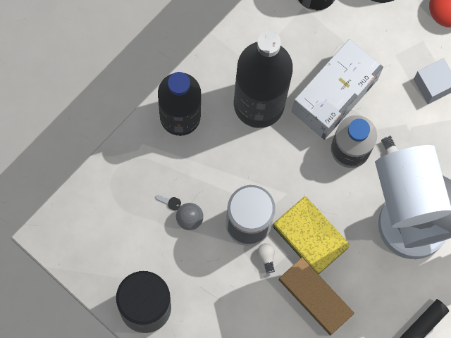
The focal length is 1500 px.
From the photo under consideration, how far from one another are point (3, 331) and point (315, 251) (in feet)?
2.757

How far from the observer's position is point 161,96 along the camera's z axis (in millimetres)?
2077

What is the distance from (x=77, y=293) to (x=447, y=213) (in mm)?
580

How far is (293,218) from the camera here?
215.5cm

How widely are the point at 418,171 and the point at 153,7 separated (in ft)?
3.880

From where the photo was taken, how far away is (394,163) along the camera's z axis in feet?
6.040

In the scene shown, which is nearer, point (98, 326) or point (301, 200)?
point (301, 200)

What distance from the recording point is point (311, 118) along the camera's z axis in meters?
2.162

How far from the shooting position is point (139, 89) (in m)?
2.871

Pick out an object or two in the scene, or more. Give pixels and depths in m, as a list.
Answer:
- can (249, 215): 2.056 m

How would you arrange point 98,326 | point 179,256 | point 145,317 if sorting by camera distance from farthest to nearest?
point 98,326, point 179,256, point 145,317

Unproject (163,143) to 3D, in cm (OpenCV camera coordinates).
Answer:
(-9.2, -3.8, 220.1)

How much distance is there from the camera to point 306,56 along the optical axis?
2.235m

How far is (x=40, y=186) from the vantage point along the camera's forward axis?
2.826 m

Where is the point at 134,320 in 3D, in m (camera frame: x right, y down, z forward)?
(-0.123, 0.205, 2.033)

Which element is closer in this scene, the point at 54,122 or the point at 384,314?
the point at 384,314

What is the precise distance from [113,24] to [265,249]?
895 millimetres

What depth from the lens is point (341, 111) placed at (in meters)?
2.143
